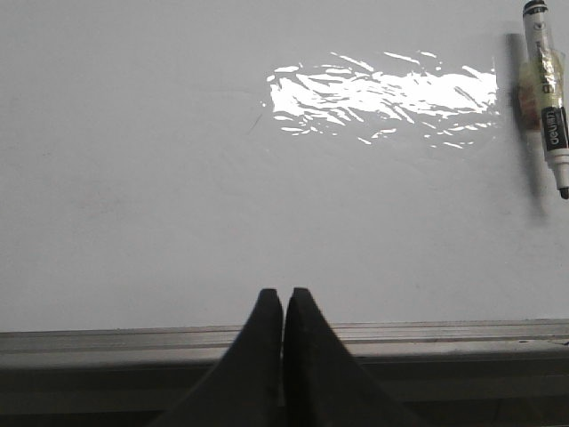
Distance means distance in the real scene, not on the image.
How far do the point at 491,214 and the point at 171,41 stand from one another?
23.9cm

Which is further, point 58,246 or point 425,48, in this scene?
point 425,48

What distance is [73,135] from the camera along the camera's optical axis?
10.81 inches

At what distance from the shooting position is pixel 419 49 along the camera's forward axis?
0.310 metres

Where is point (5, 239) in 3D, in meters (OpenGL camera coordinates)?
(-0.162, -0.025, -0.256)

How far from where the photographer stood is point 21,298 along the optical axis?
0.249m

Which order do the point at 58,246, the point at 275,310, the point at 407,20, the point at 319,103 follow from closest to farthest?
the point at 275,310 < the point at 58,246 < the point at 319,103 < the point at 407,20

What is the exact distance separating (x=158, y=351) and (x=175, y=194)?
0.298ft

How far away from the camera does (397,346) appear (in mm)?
259

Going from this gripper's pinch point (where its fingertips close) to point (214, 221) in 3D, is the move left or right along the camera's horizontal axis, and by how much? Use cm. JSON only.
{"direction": "left", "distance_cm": 4.3}

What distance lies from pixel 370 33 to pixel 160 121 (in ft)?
0.517

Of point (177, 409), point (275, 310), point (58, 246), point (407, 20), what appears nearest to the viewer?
point (177, 409)

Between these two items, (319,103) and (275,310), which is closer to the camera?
(275,310)

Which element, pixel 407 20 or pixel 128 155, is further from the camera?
pixel 407 20

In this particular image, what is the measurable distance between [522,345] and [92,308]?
0.819 ft

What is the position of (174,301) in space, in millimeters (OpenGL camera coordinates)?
(-64, -61, -255)

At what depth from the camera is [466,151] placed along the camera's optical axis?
0.293m

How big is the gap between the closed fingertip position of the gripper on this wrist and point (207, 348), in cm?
14.0

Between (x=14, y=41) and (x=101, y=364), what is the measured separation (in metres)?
0.212

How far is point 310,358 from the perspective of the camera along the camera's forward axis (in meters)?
0.080

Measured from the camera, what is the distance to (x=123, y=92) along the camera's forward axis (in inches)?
11.18

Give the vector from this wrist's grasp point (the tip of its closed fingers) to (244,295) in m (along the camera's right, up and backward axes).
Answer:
(-0.024, -0.027, -0.146)

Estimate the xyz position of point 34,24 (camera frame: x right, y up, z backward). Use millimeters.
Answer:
(-165, 113, -291)

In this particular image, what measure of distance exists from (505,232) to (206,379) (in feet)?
0.846

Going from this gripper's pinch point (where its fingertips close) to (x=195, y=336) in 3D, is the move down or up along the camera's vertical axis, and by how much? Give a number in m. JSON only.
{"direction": "down", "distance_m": 0.045}

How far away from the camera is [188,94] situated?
28.8 centimetres

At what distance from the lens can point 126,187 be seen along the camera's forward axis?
0.269 metres
